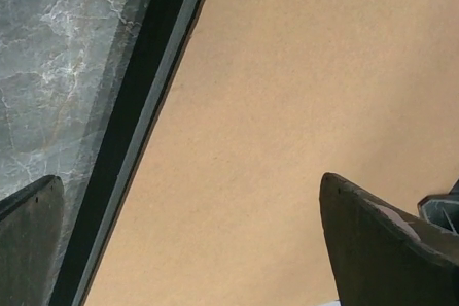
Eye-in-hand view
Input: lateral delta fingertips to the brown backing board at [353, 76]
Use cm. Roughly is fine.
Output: It comes to 10 cm right.
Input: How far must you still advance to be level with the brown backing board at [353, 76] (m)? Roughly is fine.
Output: 0.11 m along the approach axis.
